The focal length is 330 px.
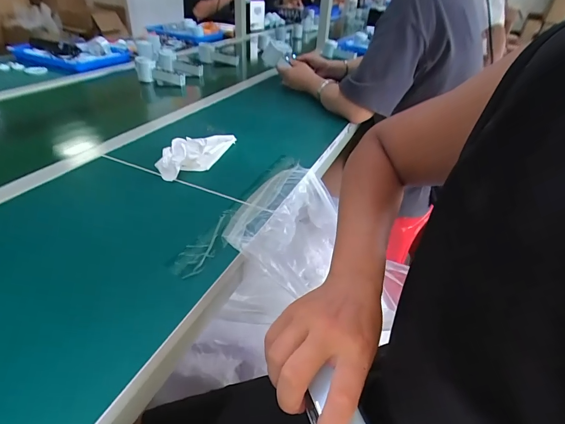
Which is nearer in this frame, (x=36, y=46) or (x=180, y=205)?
(x=180, y=205)

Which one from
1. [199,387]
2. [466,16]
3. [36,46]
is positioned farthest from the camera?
[36,46]

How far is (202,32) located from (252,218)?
156.8 cm

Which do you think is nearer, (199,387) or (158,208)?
(158,208)

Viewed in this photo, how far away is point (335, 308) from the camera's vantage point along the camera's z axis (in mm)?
285

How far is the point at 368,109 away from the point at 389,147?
42.5 cm

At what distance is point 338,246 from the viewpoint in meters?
0.382

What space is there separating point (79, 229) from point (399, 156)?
0.470m

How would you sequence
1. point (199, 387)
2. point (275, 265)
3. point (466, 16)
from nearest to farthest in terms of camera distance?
point (275, 265)
point (199, 387)
point (466, 16)

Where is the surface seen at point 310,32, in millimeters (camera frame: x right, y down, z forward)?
(202, -1284, 2353)

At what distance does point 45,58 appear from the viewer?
1.130 metres

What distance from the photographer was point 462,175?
0.282m

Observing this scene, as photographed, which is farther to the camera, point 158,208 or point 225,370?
point 225,370

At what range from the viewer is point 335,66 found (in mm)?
1137

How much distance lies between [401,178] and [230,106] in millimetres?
657

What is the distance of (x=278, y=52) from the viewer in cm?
105.0

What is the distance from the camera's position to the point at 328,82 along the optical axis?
0.900m

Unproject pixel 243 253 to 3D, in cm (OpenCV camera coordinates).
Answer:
(-5.0, 5.5, 42.8)

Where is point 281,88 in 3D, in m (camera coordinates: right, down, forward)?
(-0.002, -0.383, 1.020)

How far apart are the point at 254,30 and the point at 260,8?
0.213m

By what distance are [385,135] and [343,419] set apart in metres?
0.313

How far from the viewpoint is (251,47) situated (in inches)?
79.97

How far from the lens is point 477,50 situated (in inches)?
29.91
